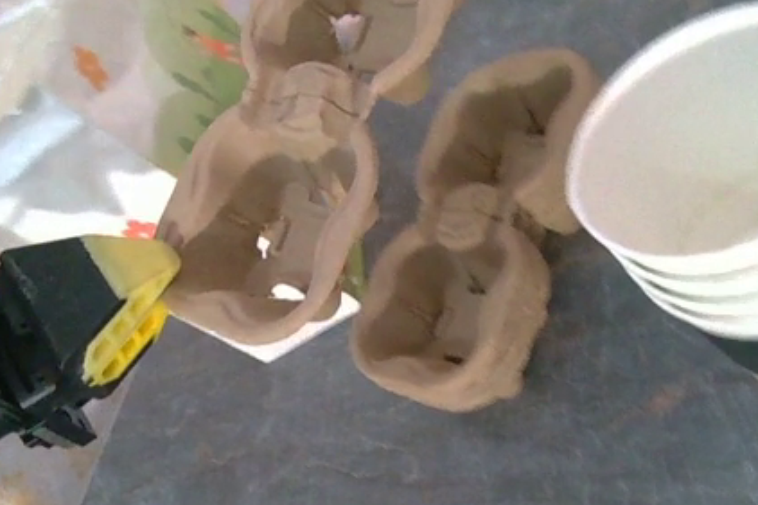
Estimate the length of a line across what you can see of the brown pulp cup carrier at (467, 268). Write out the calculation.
Actual span ~ 21.4 cm
Edge pixels: (420, 402), (545, 51)
Span in pixels = sqrt((545 - 420)**2 + (402 - 51)**2) = 373 px
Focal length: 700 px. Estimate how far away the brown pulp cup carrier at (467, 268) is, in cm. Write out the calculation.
Distance from the camera = focal length * actual span / span in pixels = 700 * 21.4 / 373 = 40.2 cm
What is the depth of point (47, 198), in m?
0.41
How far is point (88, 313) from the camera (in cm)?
28.1
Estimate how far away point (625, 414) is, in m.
0.36
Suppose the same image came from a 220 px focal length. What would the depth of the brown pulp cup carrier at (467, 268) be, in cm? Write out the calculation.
Distance from the camera = focal length * actual span / span in pixels = 220 * 21.4 / 373 = 12.6 cm
